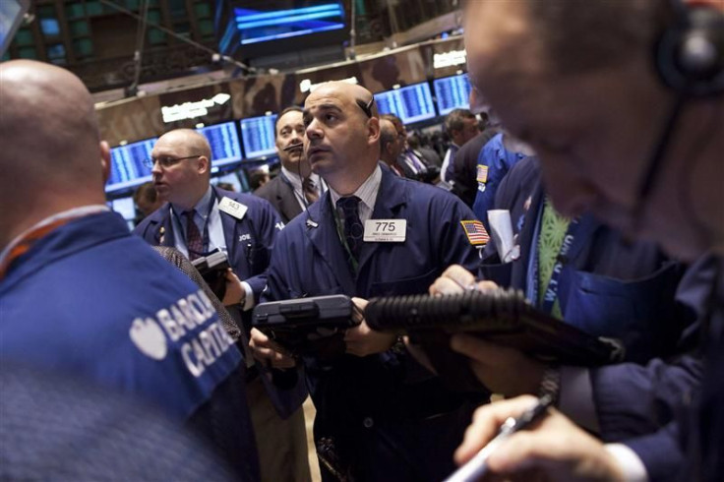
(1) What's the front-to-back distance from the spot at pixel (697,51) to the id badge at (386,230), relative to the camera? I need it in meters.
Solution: by 1.10 m
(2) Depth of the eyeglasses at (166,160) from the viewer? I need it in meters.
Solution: Around 3.33 m.
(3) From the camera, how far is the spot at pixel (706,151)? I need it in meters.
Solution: Roughly 1.30 m.
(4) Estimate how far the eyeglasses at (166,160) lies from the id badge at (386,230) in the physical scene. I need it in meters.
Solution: The distance is about 1.15 m.
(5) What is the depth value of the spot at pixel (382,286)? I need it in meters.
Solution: Estimated at 2.33 m.
